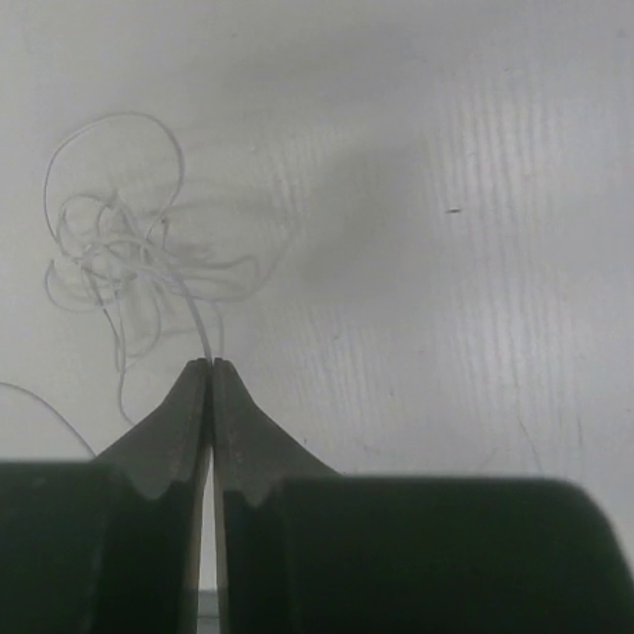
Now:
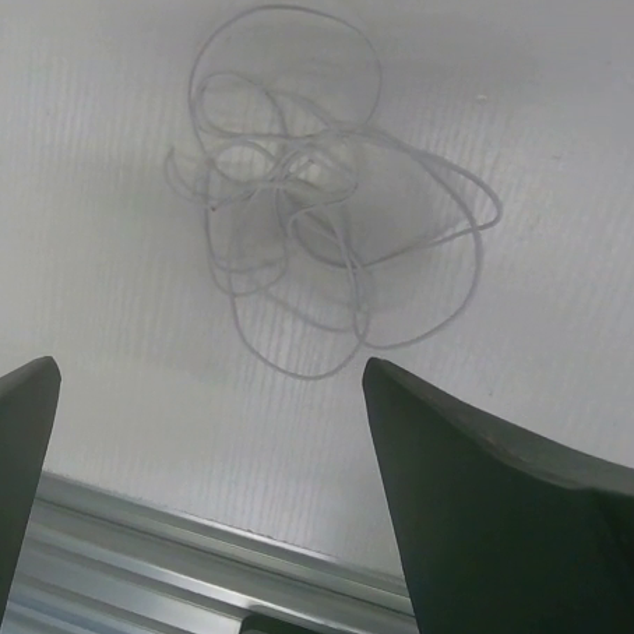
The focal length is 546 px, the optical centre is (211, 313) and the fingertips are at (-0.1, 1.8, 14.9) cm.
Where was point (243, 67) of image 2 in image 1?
[87, 187]
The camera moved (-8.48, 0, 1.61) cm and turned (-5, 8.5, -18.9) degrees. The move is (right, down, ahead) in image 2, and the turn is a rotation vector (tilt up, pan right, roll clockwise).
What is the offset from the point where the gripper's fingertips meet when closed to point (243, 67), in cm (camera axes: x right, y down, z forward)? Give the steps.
Same point in image 1: (87, 187)
Lens distortion: small
Without the rotation = (87, 187) rotated by (5, -8.5, 18.9) degrees = (55, 80)
Parallax in x = 55 - 243 = -188 px
Pixels from centre = 55 - 211 = -156 px
Depth = (focal length * move right - pixels from centre * move ahead) / parallax = (546 * (-8.48) - (-156) * 1.61) / (-188) = (-4630.08 - (-251.16)) / (-188) = -4378.92 / (-188) = 23.3 cm
Right of the camera = (x - centre x) * depth / focal length = (243 - 211) * 23.3 / 546 = 1.4 cm
Down from the camera = (y - centre y) * depth / focal length = (67 - 313) * 23.3 / 546 = -10.5 cm
From the fingertips = (right, down, depth) - fingertips = (1.4, -10.5, 23.3) - (-0.1, 1.8, 14.9) = (1.5, -12.3, 8.4) cm
Would closing now pinch that exact spot? no
